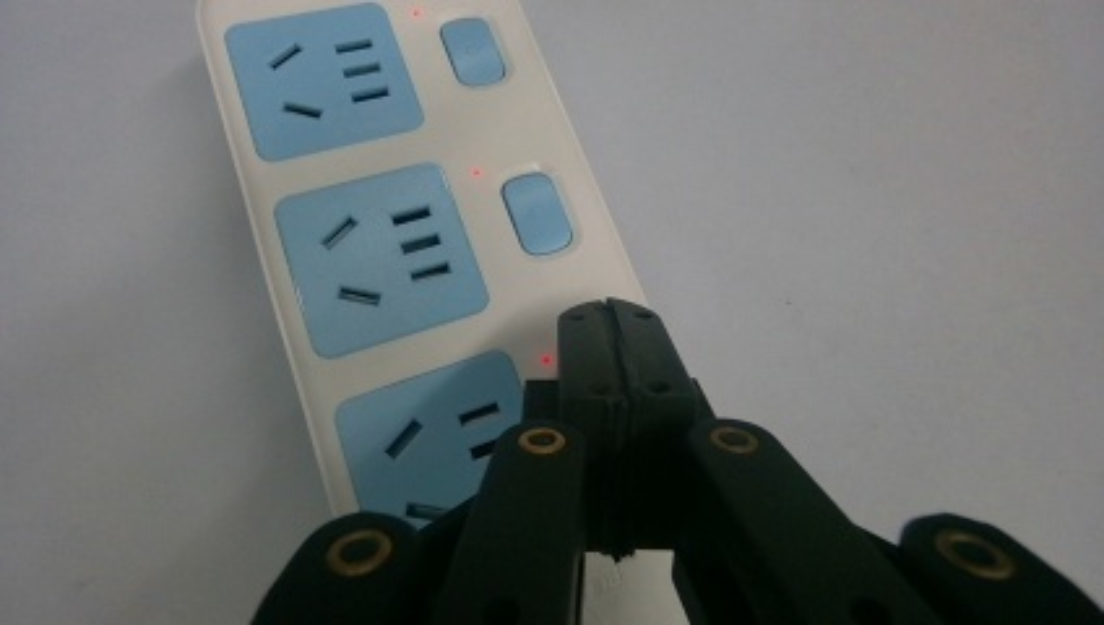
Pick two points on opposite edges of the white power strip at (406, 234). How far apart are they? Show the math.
True span ≈ 7.0 cm
Edges: (265, 275), (591, 182)
Span in the image = √((591 - 265)² + (275 - 182)²) = 339 px
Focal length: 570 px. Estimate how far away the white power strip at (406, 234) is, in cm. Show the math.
Depth = focal length × true span / span in the image = 570 × 7.0 / 339 = 11.8 cm
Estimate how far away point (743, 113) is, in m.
0.172
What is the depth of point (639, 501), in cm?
7.8
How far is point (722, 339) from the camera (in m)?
0.153
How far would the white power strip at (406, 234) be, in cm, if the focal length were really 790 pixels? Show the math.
Depth = focal length × true span / span in the image = 790 × 7.0 / 339 = 16.3 cm
